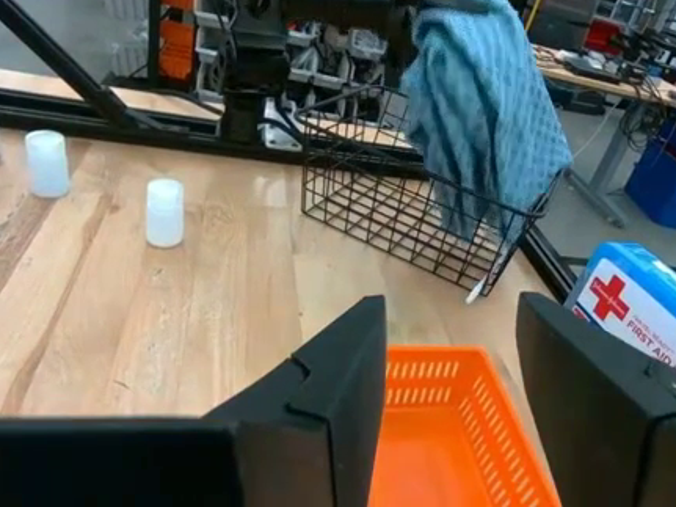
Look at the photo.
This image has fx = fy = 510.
| the orange tray seen at column 455, row 459 approach depth from the fingertips | 193 millimetres |
| the small white vial seen at column 163, row 214 approach depth from the fingertips | 353 millimetres |
| the cloth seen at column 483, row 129 approach depth from the fingertips | 397 millimetres |
